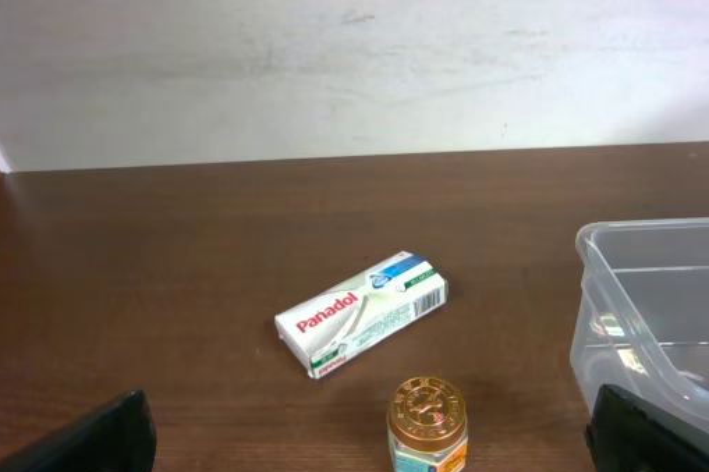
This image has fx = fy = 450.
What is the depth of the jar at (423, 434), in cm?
21.9
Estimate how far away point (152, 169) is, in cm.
62.9
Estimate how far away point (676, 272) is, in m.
0.278
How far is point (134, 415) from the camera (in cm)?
8.8
